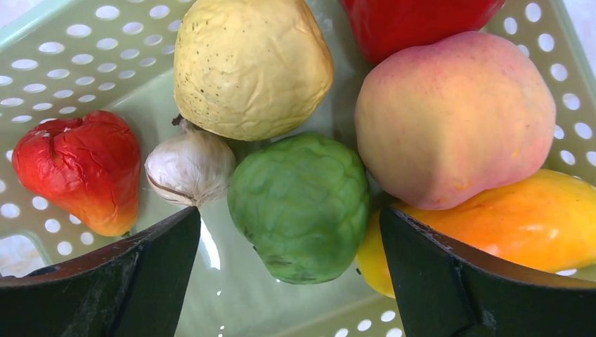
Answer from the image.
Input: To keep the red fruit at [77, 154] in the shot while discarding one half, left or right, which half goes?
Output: right
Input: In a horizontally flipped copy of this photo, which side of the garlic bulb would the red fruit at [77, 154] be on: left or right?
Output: right
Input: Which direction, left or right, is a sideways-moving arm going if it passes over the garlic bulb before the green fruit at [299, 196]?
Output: right
